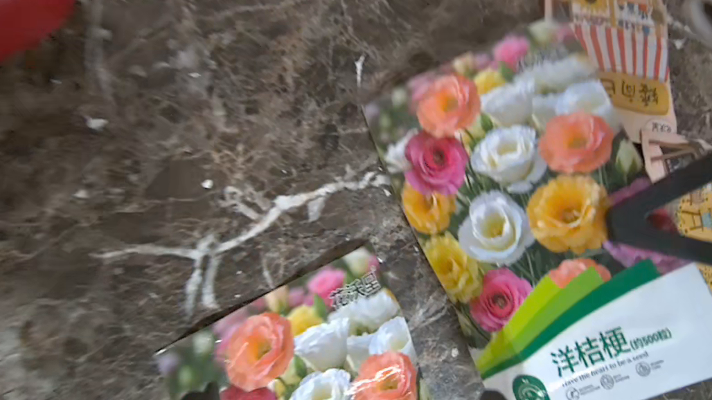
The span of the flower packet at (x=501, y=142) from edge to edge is 11.4 centimetres.
